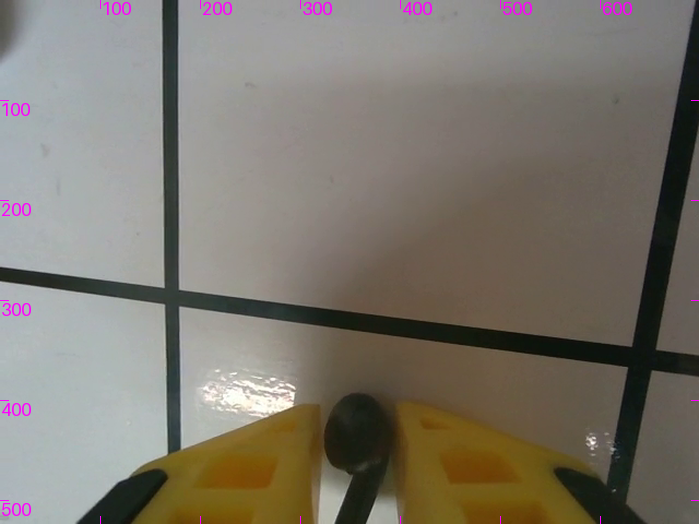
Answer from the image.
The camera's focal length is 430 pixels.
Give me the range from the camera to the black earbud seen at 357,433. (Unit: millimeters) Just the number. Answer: 90
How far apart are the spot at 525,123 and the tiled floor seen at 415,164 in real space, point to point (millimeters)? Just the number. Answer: 21
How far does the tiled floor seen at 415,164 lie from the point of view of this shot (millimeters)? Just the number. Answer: 84
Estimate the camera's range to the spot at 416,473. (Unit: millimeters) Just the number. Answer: 67
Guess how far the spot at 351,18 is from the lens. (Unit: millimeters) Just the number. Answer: 83
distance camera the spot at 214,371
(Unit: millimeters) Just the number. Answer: 103
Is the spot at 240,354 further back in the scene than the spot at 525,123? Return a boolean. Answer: true
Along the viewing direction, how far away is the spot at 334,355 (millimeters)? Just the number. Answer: 95
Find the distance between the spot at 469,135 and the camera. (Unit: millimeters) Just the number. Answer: 81
